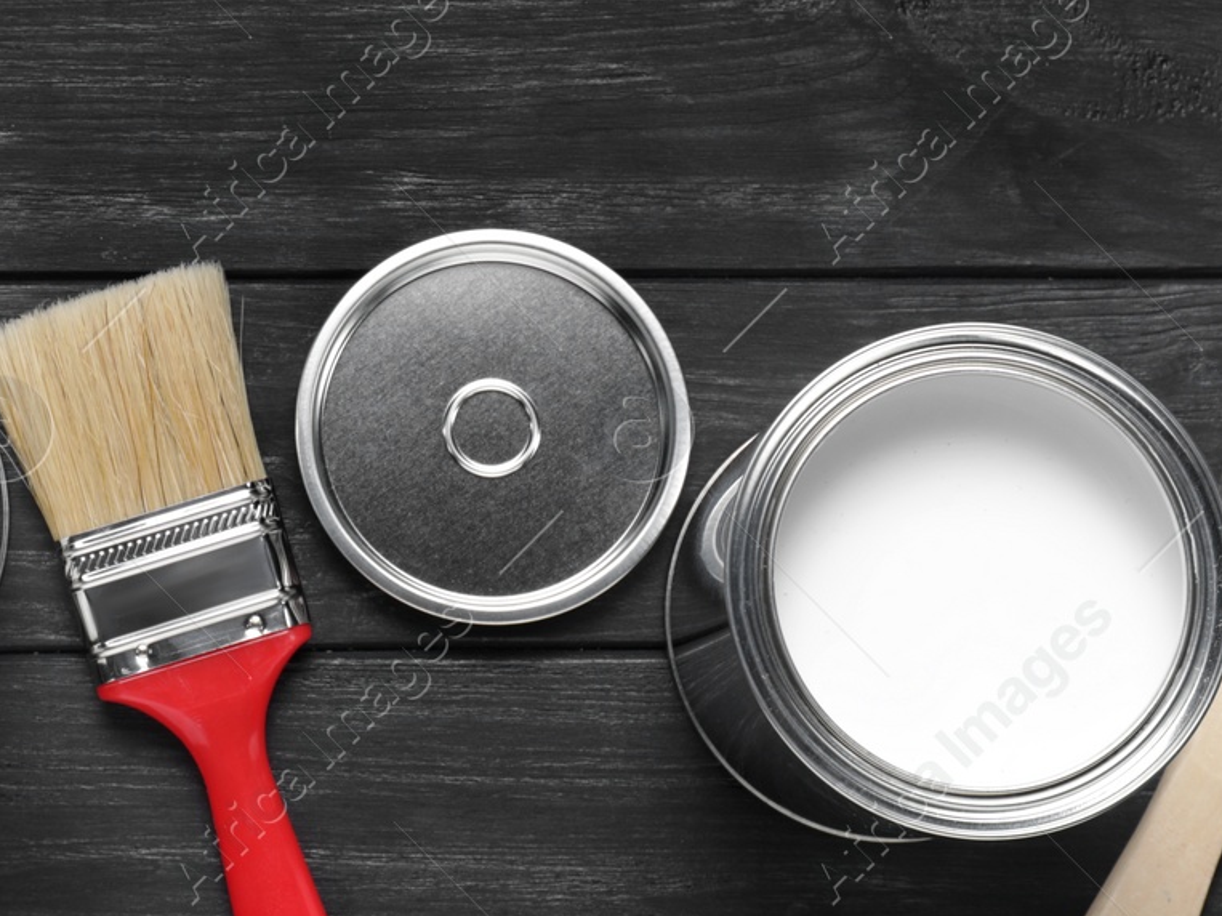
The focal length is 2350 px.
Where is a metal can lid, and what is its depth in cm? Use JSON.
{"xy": [490, 425], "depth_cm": 56.4}
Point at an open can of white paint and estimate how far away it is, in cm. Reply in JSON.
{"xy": [955, 591], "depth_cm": 50.2}
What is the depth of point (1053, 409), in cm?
50.5
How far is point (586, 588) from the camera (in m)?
0.556
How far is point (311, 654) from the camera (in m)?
0.558
